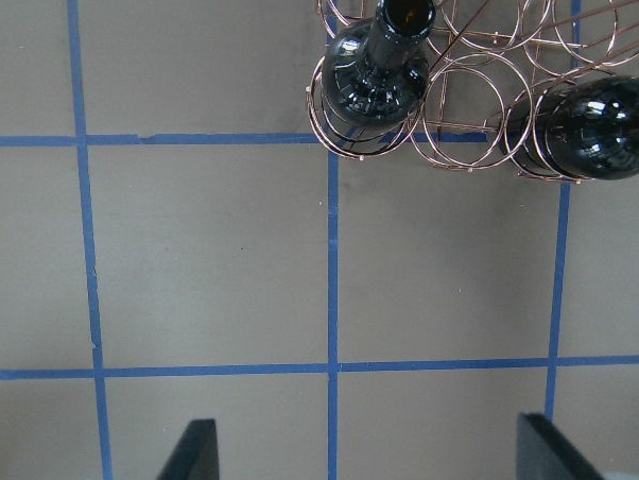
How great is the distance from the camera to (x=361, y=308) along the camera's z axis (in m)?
0.51

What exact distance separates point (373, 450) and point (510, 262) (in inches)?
9.94

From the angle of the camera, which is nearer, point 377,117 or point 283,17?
point 377,117

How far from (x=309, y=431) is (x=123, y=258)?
268 millimetres

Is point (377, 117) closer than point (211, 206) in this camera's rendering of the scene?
Yes

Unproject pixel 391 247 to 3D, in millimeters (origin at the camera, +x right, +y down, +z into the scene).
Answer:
(74, 8, 503)

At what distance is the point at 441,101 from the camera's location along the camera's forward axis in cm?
48.0

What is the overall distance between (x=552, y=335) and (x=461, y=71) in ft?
0.96

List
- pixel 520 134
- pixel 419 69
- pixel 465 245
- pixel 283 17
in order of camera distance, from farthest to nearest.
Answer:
pixel 465 245 → pixel 283 17 → pixel 520 134 → pixel 419 69

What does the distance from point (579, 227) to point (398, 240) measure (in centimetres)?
18.9

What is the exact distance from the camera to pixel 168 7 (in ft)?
1.52

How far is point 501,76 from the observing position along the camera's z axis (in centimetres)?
48.0

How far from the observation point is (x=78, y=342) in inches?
20.17

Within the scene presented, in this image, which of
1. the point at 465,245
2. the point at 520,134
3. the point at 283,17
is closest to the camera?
the point at 520,134

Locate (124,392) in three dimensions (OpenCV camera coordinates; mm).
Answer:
(-206, 161, 522)

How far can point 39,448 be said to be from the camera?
530 millimetres

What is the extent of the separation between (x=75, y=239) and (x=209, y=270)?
0.14 m

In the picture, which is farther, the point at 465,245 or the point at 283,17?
the point at 465,245

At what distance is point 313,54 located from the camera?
473 millimetres

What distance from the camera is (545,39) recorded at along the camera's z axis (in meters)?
0.48

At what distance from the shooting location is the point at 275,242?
0.50m

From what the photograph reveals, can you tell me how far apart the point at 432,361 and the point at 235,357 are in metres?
0.21

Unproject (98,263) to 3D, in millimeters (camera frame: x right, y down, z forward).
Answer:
(-223, 24, 500)
